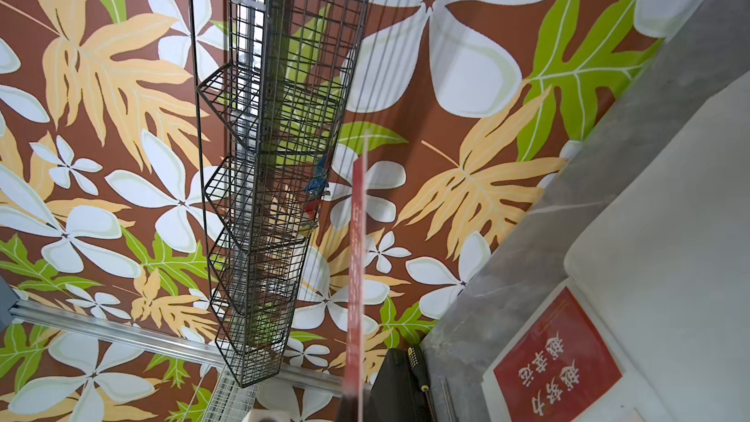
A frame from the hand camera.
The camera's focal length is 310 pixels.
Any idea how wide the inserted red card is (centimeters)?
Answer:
9
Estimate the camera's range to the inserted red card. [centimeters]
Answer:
30
